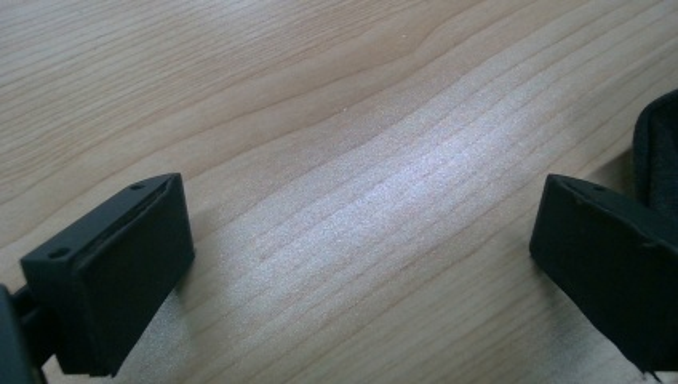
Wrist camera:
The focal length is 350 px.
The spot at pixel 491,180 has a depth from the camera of 107 millimetres.
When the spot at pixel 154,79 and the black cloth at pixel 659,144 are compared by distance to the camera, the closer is the black cloth at pixel 659,144.
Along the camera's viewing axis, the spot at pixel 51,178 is 106 millimetres out.
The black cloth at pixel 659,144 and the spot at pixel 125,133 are 153 millimetres apart.
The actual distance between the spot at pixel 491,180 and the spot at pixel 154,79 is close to 118 millimetres.
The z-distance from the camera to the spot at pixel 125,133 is 112 millimetres.
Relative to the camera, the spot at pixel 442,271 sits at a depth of 97 millimetres.
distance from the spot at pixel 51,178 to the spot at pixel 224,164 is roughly 53 millimetres
